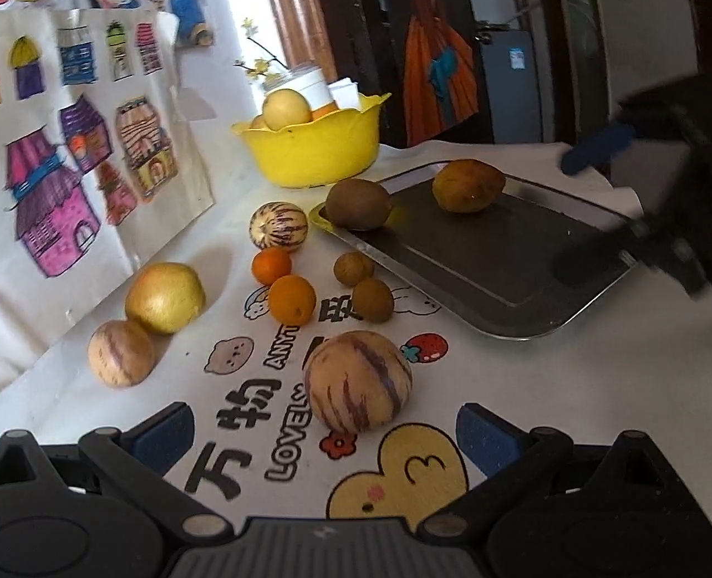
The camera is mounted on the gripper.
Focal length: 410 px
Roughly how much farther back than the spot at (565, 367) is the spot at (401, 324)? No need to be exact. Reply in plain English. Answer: Relative to the spot at (565, 367), the spot at (401, 324) is further back by 6 cm.
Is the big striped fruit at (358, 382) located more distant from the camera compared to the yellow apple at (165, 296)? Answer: No.
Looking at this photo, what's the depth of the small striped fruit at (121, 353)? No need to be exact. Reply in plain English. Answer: The camera is separated from the small striped fruit at (121, 353) by 23 cm.
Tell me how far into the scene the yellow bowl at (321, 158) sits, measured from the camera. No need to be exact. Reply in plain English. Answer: The depth of the yellow bowl at (321, 158) is 48 cm.
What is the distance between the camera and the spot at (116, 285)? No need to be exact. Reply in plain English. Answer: The spot at (116, 285) sits 30 cm from the camera.
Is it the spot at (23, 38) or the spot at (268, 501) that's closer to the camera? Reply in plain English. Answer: Of the spot at (23, 38) and the spot at (268, 501), nearest the camera position is the spot at (268, 501).
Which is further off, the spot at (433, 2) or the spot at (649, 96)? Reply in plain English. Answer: Between the spot at (433, 2) and the spot at (649, 96), the object deeper in the scene is the spot at (433, 2).
